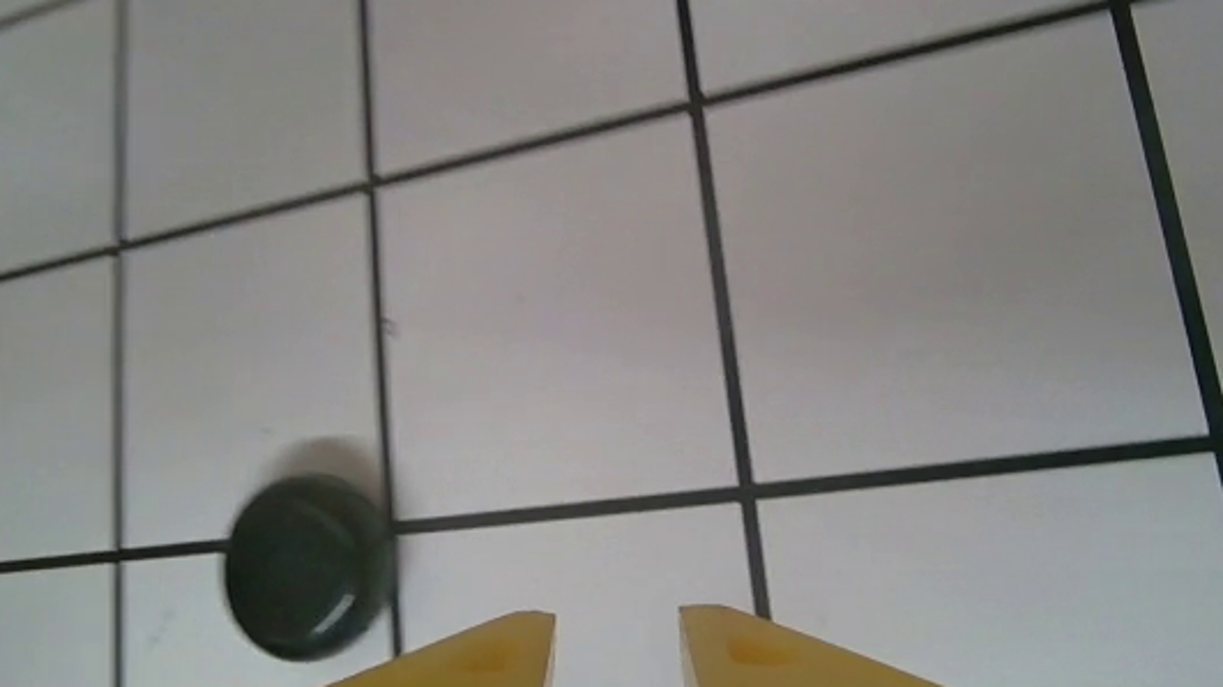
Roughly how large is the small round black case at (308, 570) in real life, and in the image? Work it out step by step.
Real size ≈ 4.9 cm
Endpoints: (308, 471), (308, 660)
Apparent size = 660 - 471 = 189 px
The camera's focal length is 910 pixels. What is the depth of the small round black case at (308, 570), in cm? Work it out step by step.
Distance from the camera = focal length × real size / apparent size = 910 × 4.9 / 189 = 23.6 cm
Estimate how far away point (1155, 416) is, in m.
0.191
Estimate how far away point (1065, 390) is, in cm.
19.7
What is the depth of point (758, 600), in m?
0.213
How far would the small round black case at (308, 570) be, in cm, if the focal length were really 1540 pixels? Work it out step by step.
Distance from the camera = focal length × real size / apparent size = 1540 × 4.9 / 189 = 39.9 cm
